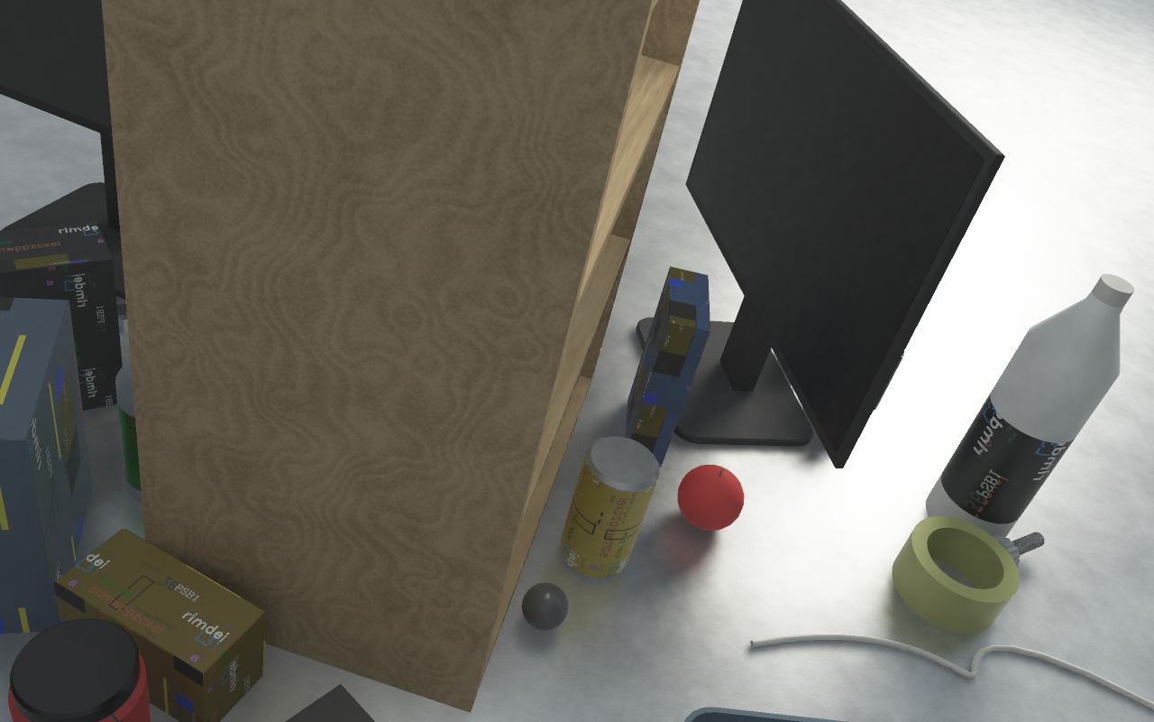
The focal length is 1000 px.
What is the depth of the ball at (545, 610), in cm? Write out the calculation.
Actual size ≈ 3.9 cm
Endpoints: (545, 582), (545, 630)
Apparent size = 630 - 582 = 48 px
Distance from the camera = focal length · actual size / apparent size = 1000 · 3.9 / 48 = 81.2 cm
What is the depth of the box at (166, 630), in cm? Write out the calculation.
Actual size ≈ 15.4 cm
Endpoints: (70, 569), (252, 685)
Apparent size = √((252 - 70)² + (685 - 569)²) = 216 px
Distance from the camera = focal length · actual size / apparent size = 1000 · 15.4 / 216 = 71.3 cm
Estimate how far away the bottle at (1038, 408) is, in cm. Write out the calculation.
Actual size ≈ 28.6 cm
Endpoints: (970, 522), (1119, 277)
Apparent size = √((1119 - 970)² + (522 - 277)²) = 287 px
Distance from the camera = focal length · actual size / apparent size = 1000 · 28.6 / 287 = 99.7 cm
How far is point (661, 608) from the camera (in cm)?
89.5
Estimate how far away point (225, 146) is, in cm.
53.1
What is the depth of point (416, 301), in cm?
56.1
